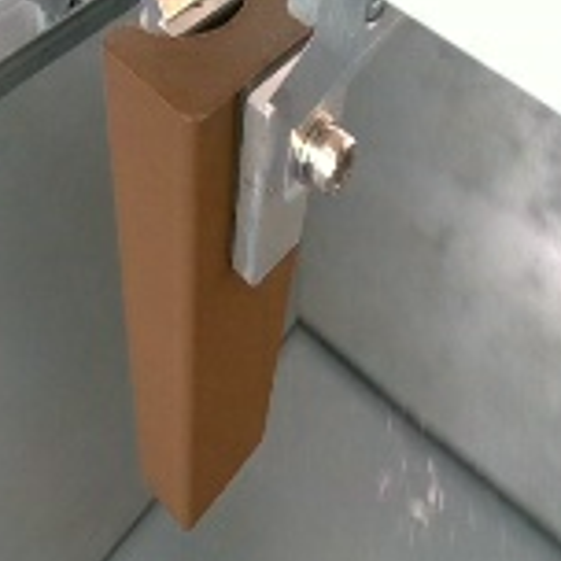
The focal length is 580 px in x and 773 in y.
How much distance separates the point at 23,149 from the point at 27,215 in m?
0.029

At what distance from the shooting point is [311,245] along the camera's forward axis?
45.6 cm

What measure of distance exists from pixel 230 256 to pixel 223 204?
1.5 centimetres

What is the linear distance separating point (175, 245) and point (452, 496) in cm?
31.8

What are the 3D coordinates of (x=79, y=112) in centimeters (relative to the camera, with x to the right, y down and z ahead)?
(-12.3, -7.7, 34.4)

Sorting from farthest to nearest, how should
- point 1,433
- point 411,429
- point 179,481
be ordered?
point 411,429
point 1,433
point 179,481

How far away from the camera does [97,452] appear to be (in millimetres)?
341

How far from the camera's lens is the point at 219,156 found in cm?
13.0

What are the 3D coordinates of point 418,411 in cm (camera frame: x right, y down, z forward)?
(9.5, 6.9, 41.8)

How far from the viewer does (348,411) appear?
1.403 feet

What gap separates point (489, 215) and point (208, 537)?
0.806 feet

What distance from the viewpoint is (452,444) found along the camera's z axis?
0.409 m

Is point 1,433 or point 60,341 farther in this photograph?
point 60,341

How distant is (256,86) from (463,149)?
0.325m

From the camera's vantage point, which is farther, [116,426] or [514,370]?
[514,370]

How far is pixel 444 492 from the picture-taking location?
402mm

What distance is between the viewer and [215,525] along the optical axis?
1.211 ft

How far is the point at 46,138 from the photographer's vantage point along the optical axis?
0.330 metres

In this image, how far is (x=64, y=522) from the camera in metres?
0.325

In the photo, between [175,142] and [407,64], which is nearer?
[175,142]

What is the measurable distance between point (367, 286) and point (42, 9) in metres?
0.644

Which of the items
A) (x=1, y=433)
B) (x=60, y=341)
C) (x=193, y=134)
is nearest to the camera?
(x=193, y=134)

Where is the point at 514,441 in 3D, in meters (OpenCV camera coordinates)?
(0.150, 0.079, 0.395)
